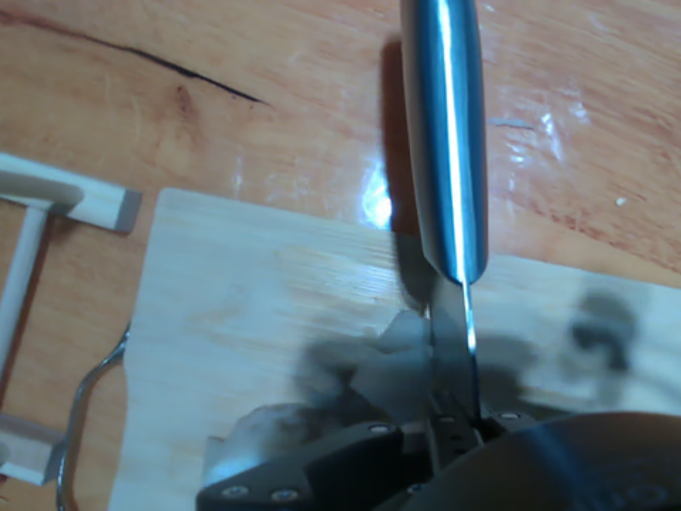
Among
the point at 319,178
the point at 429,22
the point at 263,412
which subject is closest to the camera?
the point at 429,22

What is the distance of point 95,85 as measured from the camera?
0.994 ft

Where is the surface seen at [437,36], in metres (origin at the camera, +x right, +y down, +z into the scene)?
(0.026, -0.059, 0.172)

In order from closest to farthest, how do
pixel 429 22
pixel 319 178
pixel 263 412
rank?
pixel 429 22 < pixel 263 412 < pixel 319 178

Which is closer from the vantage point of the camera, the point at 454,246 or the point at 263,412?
the point at 454,246

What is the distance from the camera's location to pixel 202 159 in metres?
0.30

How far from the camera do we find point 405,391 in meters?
0.27

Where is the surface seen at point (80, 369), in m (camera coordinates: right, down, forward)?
(-0.121, 0.053, 0.300)

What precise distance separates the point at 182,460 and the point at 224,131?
149 mm

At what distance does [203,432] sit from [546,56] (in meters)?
0.23

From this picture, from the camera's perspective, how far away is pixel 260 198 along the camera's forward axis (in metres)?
0.30

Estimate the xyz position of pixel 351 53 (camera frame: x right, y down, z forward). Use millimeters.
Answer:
(5, -93, 297)

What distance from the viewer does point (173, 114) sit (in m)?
0.30

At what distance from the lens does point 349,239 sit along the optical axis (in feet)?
0.91

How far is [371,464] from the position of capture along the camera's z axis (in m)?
0.13

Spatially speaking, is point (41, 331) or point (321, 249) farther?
point (41, 331)

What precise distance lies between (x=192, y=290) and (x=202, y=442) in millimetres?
66

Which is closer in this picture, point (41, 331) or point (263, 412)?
point (263, 412)

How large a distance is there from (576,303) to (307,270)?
0.12 meters

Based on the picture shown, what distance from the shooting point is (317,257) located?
0.912ft

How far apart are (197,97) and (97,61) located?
0.166 ft

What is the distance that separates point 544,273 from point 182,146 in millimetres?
173

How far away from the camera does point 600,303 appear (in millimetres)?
272
